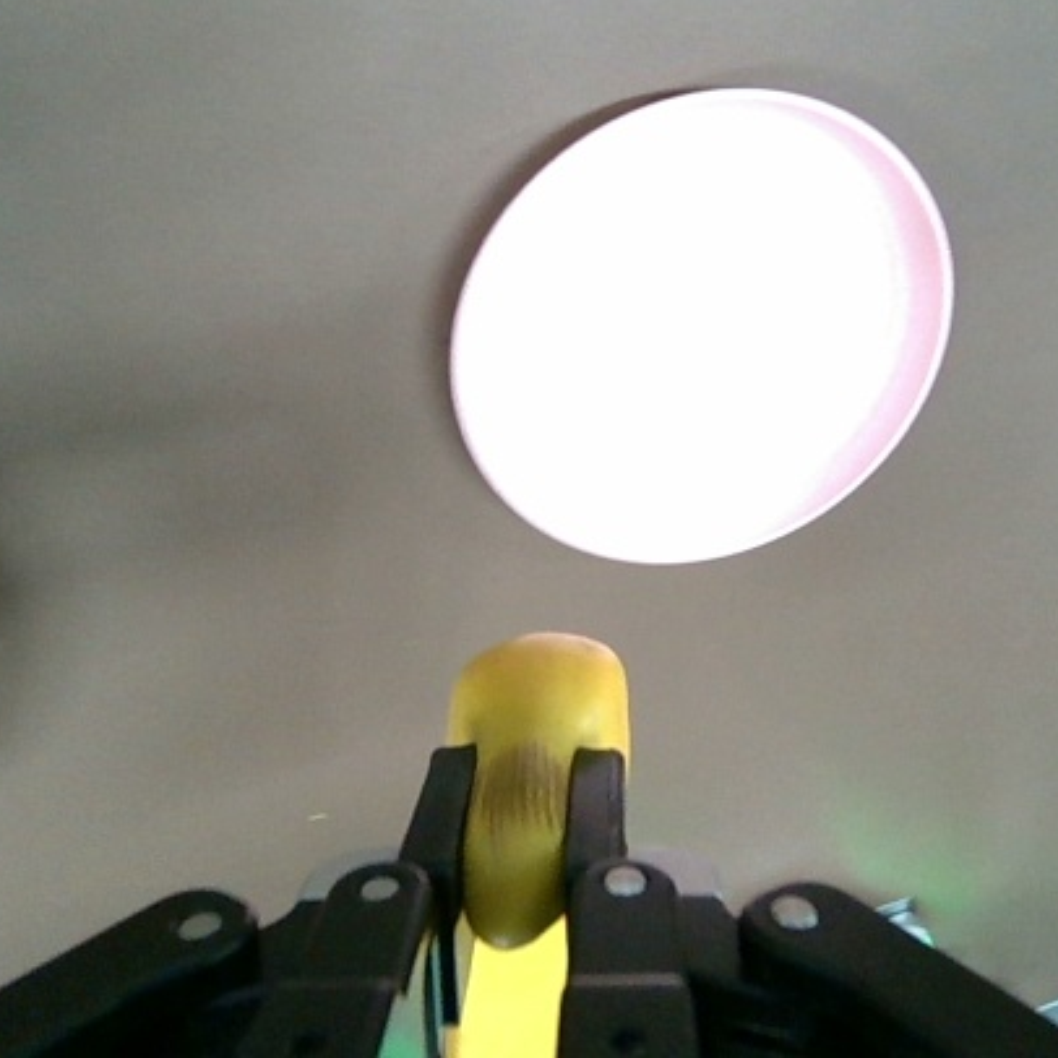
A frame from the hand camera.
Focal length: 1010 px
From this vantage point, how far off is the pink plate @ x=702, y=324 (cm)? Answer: Its depth is about 39.8 centimetres.
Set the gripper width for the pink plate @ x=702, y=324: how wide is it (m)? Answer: It's about 0.198 metres across.
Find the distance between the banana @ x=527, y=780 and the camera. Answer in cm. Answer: Around 14.0 centimetres.
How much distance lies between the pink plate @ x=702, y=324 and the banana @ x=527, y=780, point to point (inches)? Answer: Somewhere around 11.0 inches.
